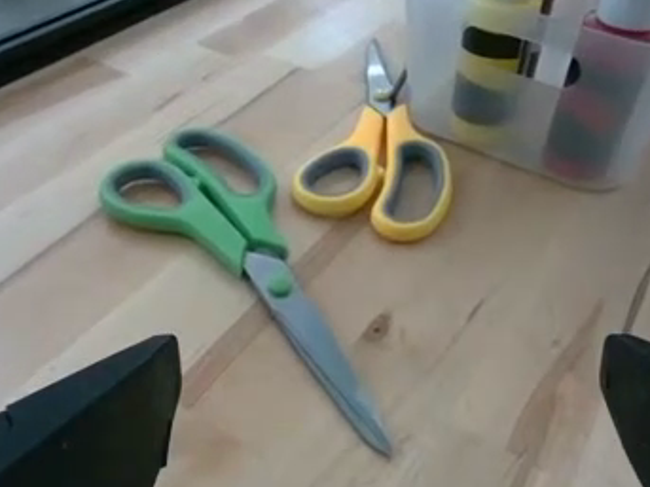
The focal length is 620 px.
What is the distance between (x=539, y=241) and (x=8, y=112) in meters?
0.301

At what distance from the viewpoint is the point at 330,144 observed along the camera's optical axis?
337 millimetres

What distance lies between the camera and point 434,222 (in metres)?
0.281

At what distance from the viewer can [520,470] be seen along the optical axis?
8.00 inches

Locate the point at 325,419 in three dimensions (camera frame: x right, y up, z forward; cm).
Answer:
(0.0, -6.3, 21.7)

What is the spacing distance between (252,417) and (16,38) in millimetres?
304

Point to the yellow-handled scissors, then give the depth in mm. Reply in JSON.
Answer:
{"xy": [379, 169], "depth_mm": 305}

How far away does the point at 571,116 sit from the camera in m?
0.288

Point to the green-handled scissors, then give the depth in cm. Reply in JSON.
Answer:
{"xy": [232, 245], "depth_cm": 26.6}

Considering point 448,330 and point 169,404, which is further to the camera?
point 448,330

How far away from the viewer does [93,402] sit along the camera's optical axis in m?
0.077

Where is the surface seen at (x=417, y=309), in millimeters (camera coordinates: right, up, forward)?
(39, -28, 254)

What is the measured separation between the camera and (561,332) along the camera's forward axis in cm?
24.5

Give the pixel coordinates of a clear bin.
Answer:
[590,65]

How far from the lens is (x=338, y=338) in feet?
0.796

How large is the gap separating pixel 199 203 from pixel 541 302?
0.513 feet

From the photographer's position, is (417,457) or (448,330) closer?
(417,457)

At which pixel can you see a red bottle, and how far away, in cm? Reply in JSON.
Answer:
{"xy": [618, 27], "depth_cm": 25.6}

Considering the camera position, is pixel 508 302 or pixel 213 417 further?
pixel 508 302

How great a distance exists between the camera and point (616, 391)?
0.334 ft

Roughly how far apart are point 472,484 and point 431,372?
45 millimetres
